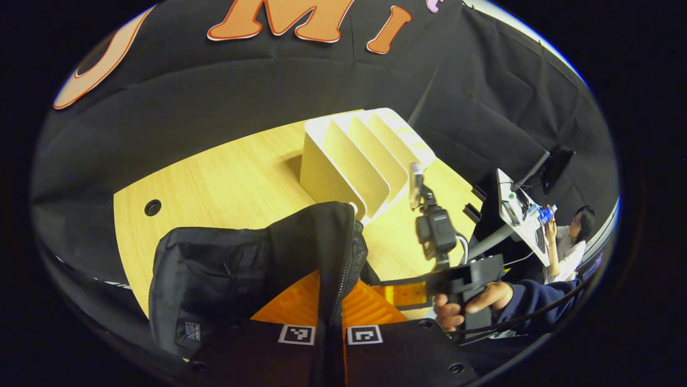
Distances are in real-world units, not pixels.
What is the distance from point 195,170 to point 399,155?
1.922 ft

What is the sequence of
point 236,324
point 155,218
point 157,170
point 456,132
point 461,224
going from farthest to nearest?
1. point 456,132
2. point 461,224
3. point 157,170
4. point 155,218
5. point 236,324

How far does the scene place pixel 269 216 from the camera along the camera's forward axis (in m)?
0.421

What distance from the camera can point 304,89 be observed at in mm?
545

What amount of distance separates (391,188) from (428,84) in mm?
1014

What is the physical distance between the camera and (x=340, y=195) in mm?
400

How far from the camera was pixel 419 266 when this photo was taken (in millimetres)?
444

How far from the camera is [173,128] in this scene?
330 millimetres

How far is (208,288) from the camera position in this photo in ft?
0.754

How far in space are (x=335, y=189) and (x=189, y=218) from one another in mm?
350

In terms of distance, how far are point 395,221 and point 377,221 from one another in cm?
5.6

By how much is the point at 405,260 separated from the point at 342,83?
26.78 inches

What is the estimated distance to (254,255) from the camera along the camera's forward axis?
0.973 ft

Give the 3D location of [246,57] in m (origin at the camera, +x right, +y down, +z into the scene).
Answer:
(-0.218, -0.371, 0.317)

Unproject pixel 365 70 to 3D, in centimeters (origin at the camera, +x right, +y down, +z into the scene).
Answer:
(9.9, -53.6, 61.3)

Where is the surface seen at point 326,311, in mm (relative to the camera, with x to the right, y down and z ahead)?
(-7, 69, 83)

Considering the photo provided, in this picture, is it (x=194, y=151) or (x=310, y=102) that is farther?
(x=310, y=102)

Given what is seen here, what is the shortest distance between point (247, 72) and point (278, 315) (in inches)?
21.32

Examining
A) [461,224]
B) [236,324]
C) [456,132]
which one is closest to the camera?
[236,324]

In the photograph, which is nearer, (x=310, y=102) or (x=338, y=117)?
(x=338, y=117)

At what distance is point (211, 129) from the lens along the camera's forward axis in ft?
1.431

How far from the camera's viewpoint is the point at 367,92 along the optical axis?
0.750 metres

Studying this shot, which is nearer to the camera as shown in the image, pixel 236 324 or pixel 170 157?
pixel 236 324
